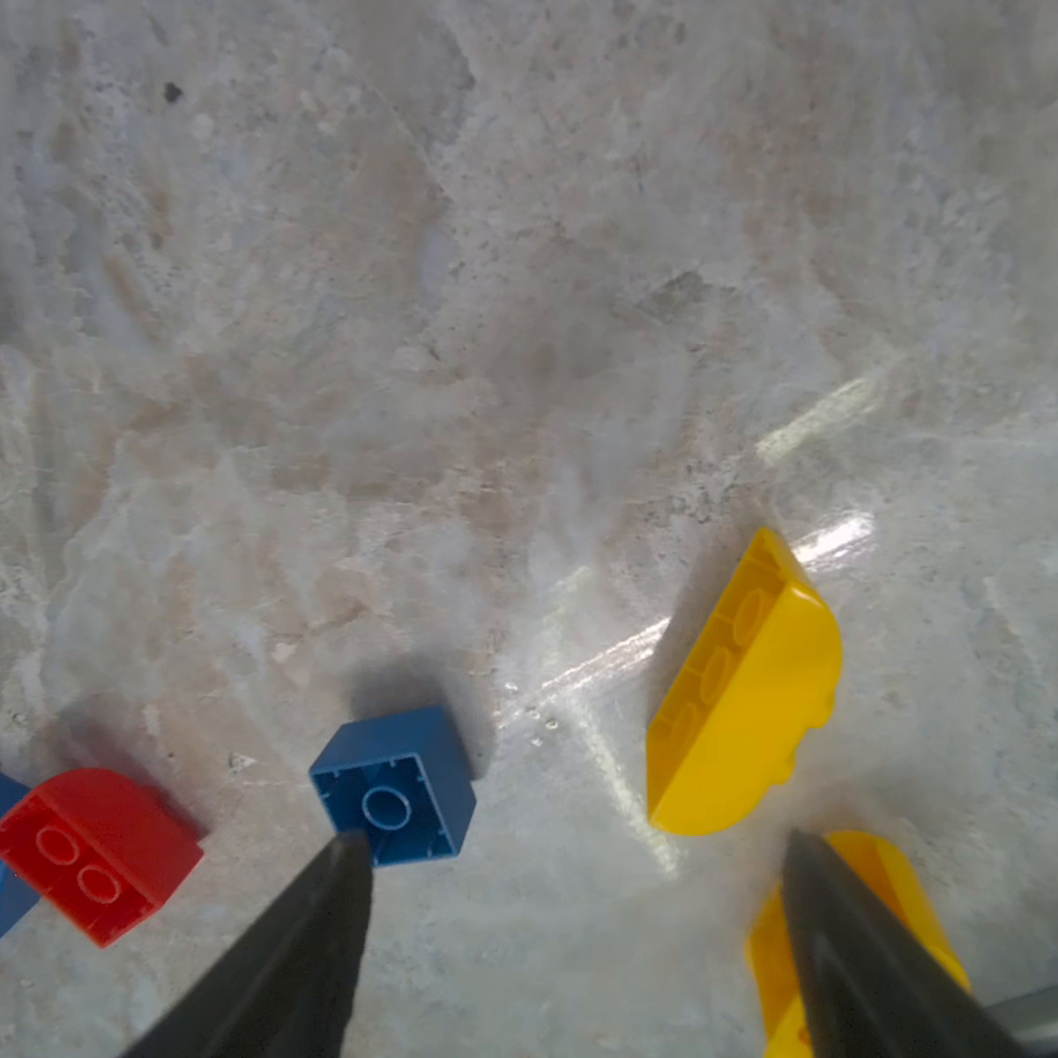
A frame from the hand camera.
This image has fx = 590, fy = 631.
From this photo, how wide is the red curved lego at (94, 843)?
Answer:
4.7 centimeters.
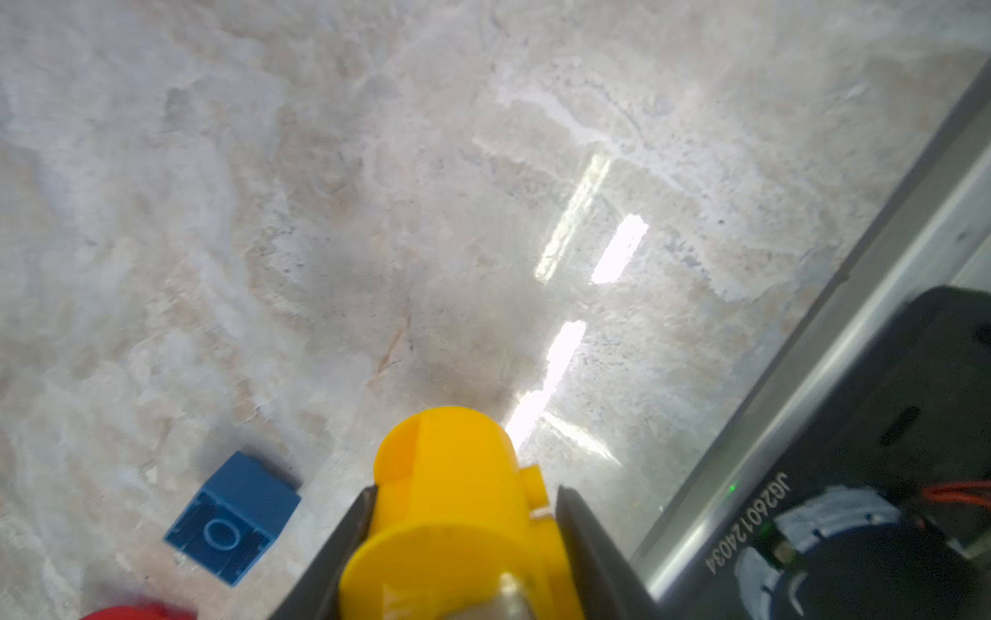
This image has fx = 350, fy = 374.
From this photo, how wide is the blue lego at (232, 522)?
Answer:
3.1 centimeters.
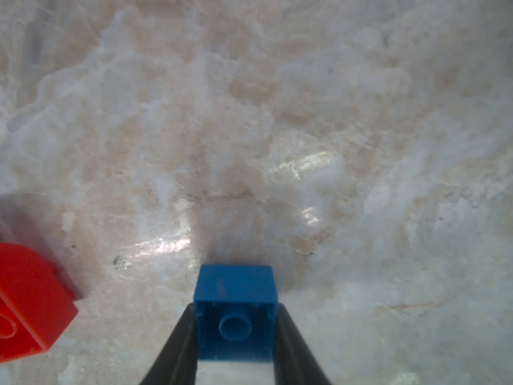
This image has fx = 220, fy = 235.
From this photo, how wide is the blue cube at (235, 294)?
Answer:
3.2 centimeters.
